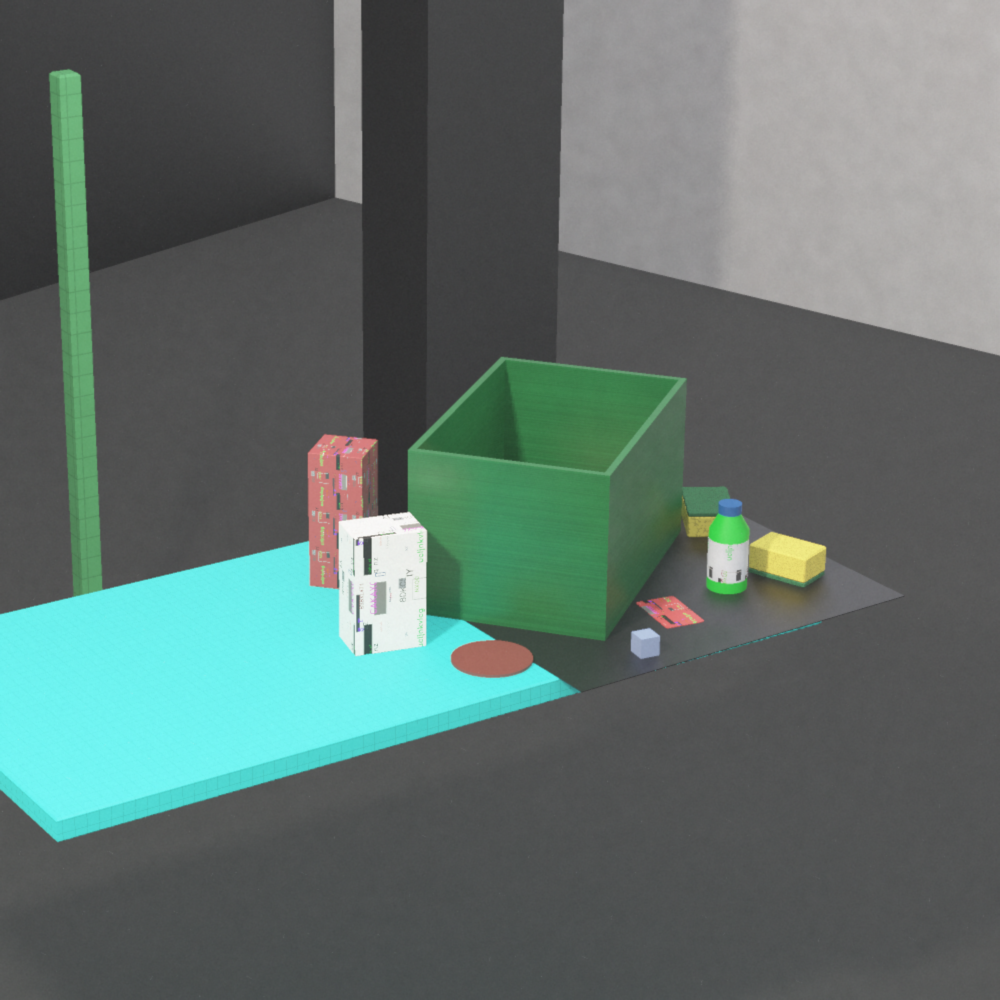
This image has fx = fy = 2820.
How far back from the lens is the box at 338,498? 360 cm
The card at 670,612 is how far from the camera? 359 cm
Tell me how far it is between the card at 670,612 and the coaster at 491,659. 27 cm
Is pixel 484,529 more than 700 cm from where the picture was taken? (yes/no) no
Looking at this photo, what's the depth of the coaster at 491,659? 344 cm
What's the straight distance from the box at 338,498 over to the cube at 645,643? 45 cm
Find the real distance, not the image one, between pixel 545,552 and pixel 545,591. 5 cm
